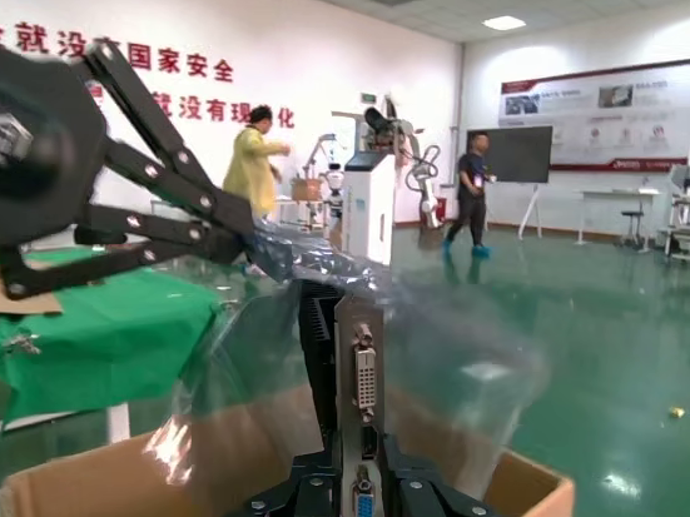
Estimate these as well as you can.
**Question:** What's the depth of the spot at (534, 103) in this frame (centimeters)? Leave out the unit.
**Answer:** 673

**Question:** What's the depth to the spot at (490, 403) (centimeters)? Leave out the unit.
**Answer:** 18

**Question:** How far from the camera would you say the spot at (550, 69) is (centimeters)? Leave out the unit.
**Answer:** 658

